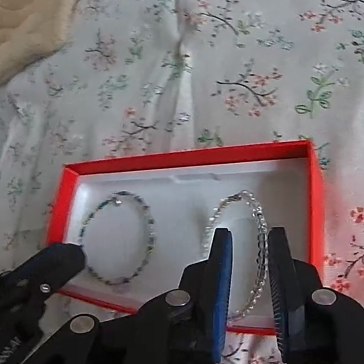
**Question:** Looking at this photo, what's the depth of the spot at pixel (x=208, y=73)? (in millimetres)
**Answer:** It's about 261 mm away.

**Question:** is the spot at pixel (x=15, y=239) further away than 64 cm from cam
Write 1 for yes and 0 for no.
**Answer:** 0

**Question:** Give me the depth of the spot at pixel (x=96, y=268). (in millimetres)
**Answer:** Depth: 204 mm.

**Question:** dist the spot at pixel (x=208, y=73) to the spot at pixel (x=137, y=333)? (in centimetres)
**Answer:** Around 23.4 cm, point to point.

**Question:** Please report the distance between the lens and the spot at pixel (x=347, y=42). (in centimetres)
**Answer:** I'd estimate 20.0 cm.

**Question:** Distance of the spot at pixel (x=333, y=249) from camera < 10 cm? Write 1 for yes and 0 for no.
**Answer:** 0

